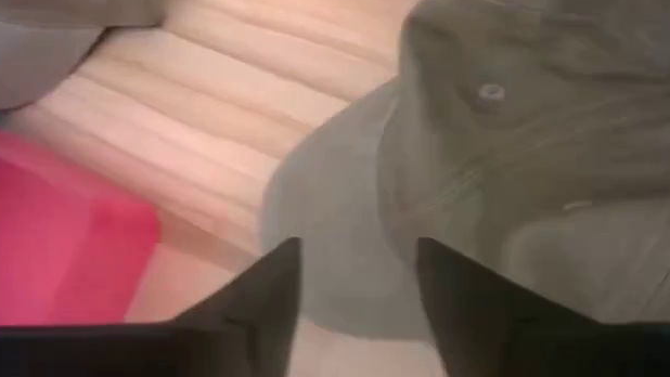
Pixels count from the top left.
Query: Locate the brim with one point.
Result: (320, 223)
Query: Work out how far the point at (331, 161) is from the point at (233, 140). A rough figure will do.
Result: 69 millimeters.
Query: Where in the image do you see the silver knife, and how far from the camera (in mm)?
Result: Not in view.
